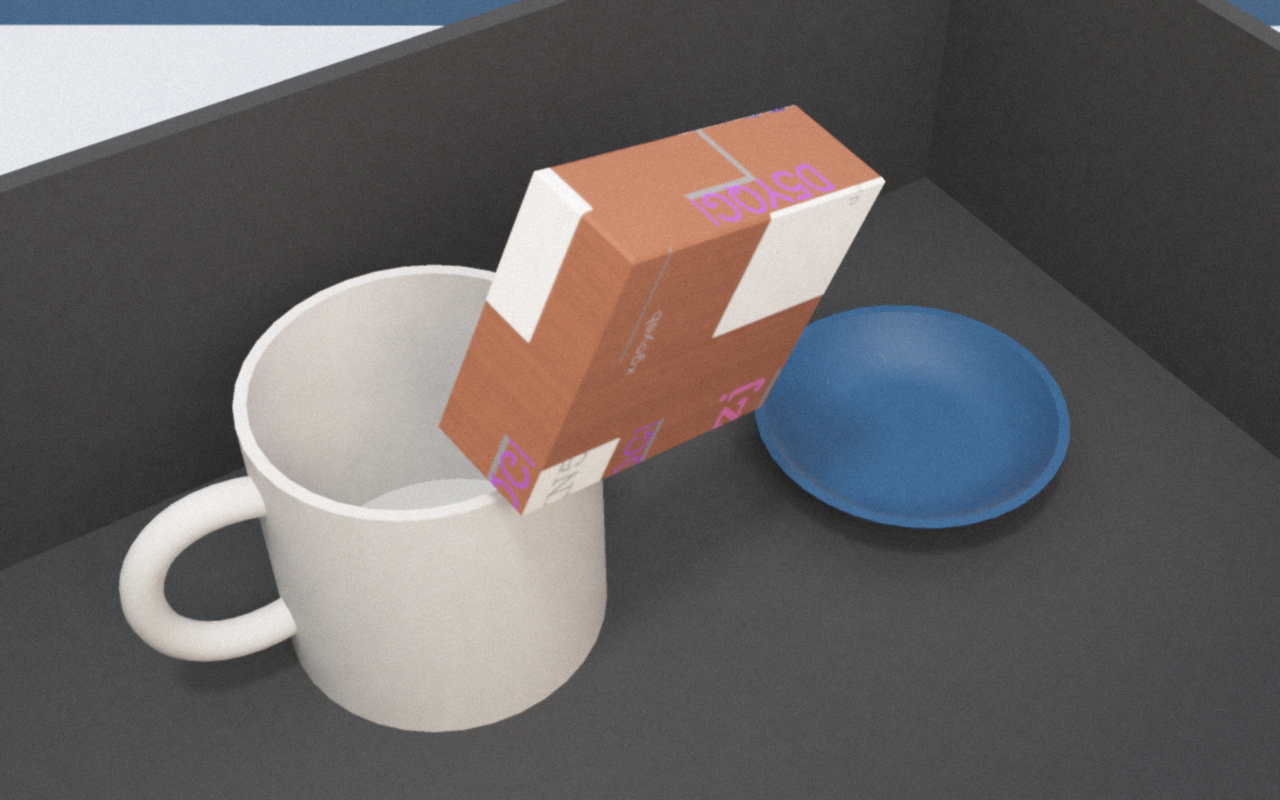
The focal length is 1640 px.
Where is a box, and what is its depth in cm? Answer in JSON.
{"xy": [651, 299], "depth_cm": 31.6}
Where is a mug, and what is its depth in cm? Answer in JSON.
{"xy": [377, 578], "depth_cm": 37.1}
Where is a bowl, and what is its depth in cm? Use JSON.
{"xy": [915, 418], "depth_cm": 48.5}
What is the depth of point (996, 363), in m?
0.49
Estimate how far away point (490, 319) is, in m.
0.33
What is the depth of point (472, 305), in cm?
42.1
